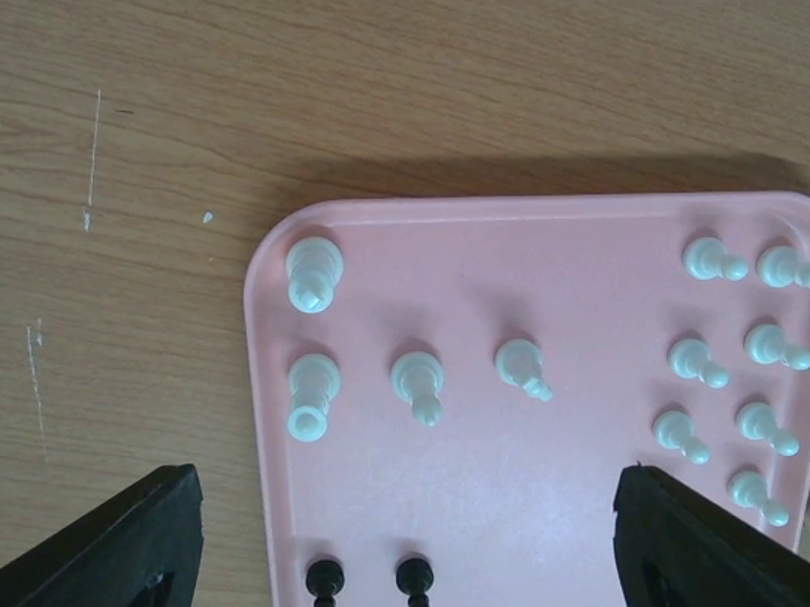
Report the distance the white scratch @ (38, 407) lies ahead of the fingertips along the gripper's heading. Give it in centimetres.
10.3

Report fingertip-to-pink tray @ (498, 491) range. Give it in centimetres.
15.5

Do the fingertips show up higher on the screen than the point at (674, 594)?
yes

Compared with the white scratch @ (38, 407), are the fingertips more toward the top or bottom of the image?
bottom

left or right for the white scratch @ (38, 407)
left

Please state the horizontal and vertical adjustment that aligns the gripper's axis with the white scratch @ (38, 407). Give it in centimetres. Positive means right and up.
-13.7, -5.7

